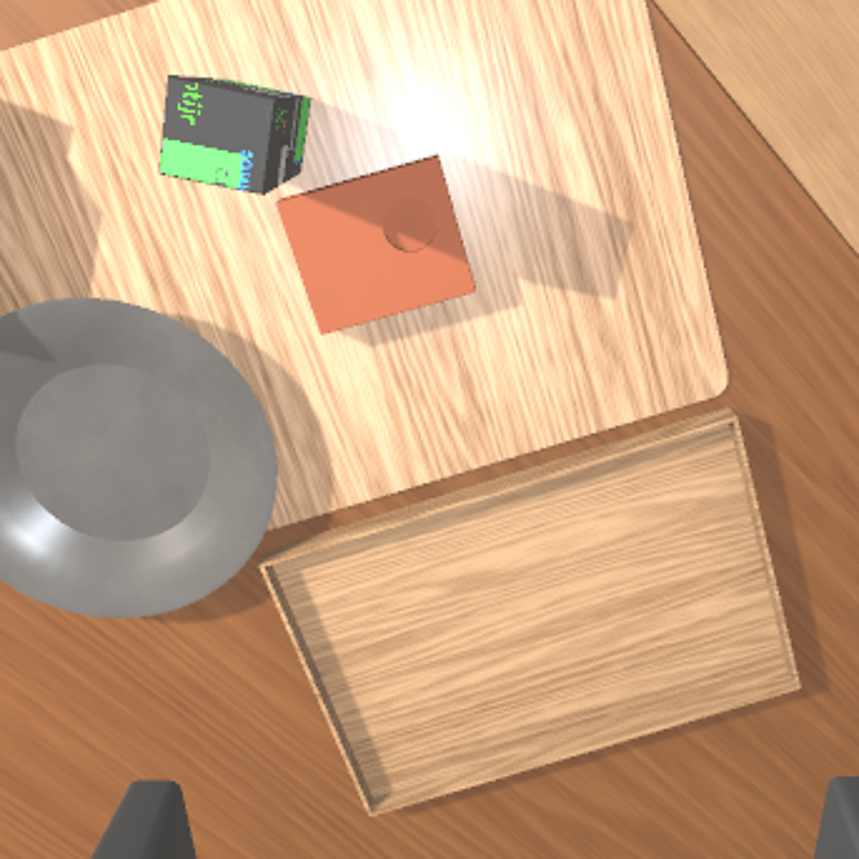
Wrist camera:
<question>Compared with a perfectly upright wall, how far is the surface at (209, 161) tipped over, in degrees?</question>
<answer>90 deg</answer>
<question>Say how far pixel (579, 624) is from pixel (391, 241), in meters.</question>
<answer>0.253m</answer>
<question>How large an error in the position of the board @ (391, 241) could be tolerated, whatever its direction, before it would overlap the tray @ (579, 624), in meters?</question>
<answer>0.109m</answer>
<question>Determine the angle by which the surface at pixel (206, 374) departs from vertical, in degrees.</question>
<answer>64 deg</answer>
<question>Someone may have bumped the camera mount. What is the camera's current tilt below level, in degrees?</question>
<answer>71 deg</answer>
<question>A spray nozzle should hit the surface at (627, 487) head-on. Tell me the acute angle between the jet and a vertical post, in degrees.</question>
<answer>0 deg</answer>
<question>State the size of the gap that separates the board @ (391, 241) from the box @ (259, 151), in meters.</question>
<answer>0.009m</answer>
